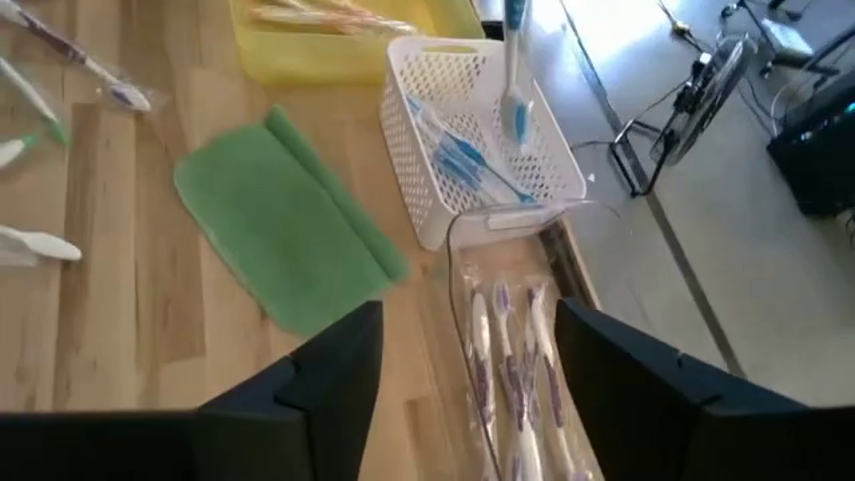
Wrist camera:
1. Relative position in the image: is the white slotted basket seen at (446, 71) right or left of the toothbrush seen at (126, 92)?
right
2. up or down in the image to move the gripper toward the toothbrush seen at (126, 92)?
up
